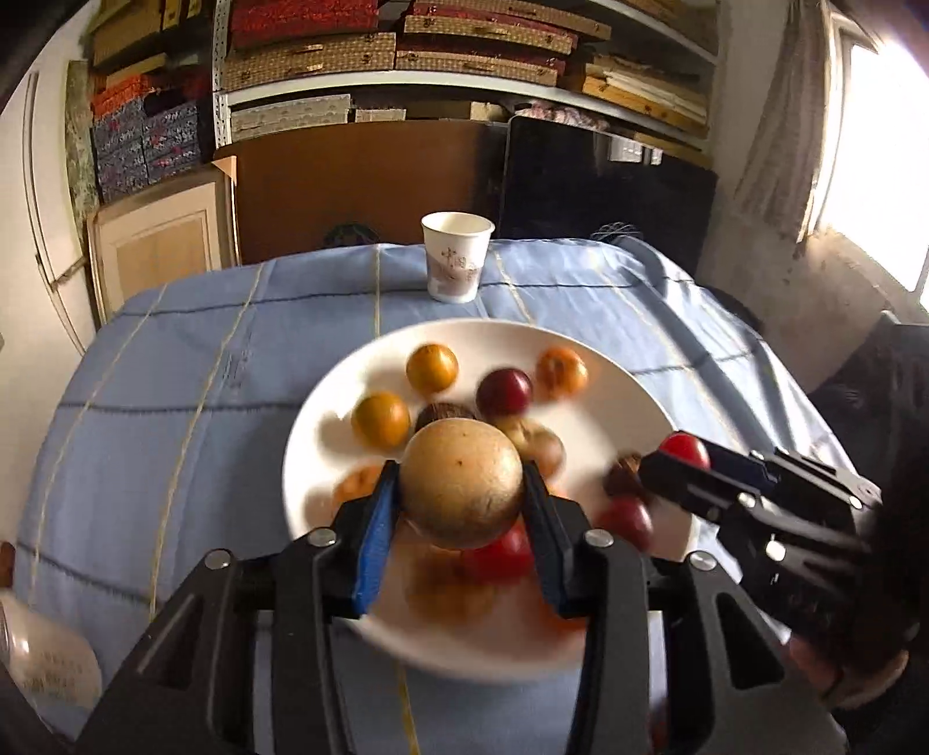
point-to-point distance the paper cup at (456, 240)–the white plate at (614, 415) (cm) = 21
point-to-point distance the dark fruit at (504, 391)–the red fruit at (627, 517) (cm) = 11
the paper cup width (cm) = 6
